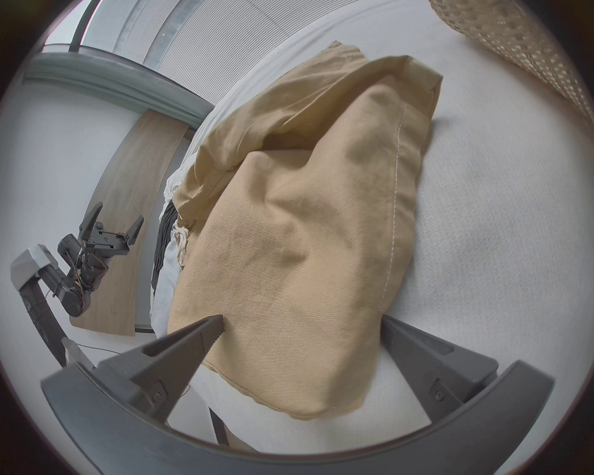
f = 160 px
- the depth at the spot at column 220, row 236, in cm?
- The depth is 9.1cm.
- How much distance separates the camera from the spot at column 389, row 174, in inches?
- 2.7in from the camera.
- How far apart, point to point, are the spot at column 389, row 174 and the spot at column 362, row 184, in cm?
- It comes to 1.8cm.
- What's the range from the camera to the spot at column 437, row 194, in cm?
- Close to 6.7cm.
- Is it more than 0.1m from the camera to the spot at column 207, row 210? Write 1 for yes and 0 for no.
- 1
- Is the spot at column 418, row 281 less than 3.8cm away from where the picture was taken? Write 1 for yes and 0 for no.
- 0
